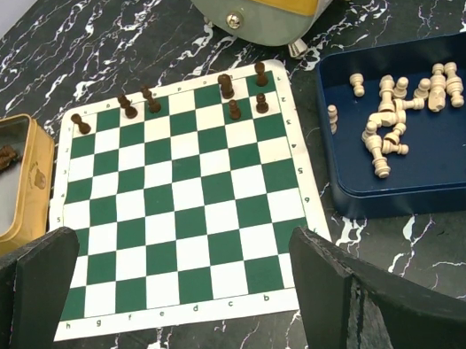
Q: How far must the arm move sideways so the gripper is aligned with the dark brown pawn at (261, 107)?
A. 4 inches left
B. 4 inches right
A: B. 4 inches right
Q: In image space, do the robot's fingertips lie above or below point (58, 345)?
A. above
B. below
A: A. above
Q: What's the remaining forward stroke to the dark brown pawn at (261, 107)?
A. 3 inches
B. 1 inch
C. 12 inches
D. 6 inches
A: C. 12 inches
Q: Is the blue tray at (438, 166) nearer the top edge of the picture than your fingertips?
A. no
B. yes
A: B. yes
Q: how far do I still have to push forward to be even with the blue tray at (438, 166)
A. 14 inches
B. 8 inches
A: B. 8 inches
